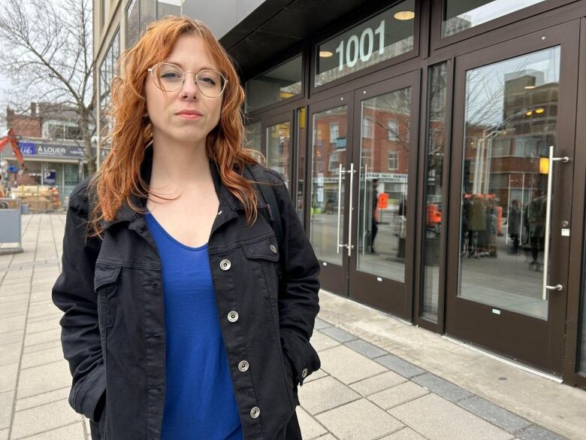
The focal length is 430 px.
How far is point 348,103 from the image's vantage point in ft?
17.9

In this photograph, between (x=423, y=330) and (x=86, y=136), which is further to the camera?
(x=86, y=136)

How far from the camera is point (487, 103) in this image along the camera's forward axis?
3.88 m

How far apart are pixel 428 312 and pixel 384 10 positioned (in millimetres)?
3349

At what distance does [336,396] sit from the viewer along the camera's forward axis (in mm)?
3107

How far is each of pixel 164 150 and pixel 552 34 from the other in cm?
323

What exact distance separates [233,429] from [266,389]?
5.9 inches

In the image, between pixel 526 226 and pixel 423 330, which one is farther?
pixel 423 330

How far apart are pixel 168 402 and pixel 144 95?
907 mm

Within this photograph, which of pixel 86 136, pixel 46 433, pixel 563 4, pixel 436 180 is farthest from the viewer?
pixel 86 136

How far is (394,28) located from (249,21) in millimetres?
1935

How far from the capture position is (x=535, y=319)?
343 centimetres

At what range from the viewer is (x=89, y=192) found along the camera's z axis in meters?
1.34

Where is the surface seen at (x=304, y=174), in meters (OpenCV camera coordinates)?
(0.17, -0.67, 6.48)

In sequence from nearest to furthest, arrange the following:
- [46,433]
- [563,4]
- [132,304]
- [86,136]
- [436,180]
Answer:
[132,304]
[46,433]
[563,4]
[436,180]
[86,136]

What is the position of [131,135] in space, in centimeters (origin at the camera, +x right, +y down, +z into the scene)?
(-51, -27, 138)

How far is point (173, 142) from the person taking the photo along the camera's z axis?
136 centimetres

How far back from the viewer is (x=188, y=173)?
4.60ft

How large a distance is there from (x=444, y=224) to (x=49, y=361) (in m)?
3.81

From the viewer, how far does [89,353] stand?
1299 millimetres

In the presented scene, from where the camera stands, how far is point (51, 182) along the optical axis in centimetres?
3441

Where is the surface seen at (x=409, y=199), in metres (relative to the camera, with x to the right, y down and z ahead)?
(1.24, -0.22, 4.62)

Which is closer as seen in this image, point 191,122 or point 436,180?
point 191,122
